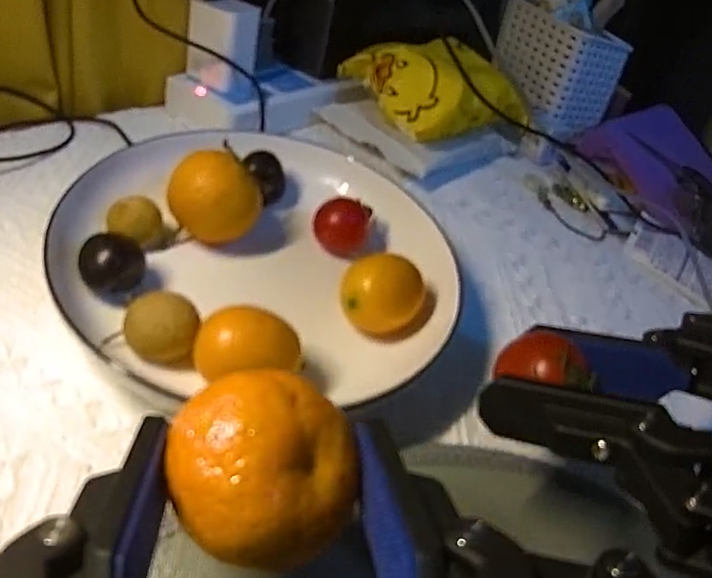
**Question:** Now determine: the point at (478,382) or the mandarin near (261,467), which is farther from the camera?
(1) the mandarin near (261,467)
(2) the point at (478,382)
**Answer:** (2)

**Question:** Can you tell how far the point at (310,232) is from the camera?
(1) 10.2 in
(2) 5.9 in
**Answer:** (1)

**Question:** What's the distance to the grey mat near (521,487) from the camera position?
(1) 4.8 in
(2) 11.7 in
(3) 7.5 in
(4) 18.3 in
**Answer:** (3)

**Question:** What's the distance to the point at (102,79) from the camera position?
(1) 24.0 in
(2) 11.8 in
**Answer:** (2)

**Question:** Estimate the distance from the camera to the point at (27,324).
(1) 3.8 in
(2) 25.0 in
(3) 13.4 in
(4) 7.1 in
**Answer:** (4)

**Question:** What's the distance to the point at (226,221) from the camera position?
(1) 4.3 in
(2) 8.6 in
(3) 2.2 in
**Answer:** (2)

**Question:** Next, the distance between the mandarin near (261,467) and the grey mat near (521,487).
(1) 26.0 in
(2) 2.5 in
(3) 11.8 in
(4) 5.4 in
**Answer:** (4)

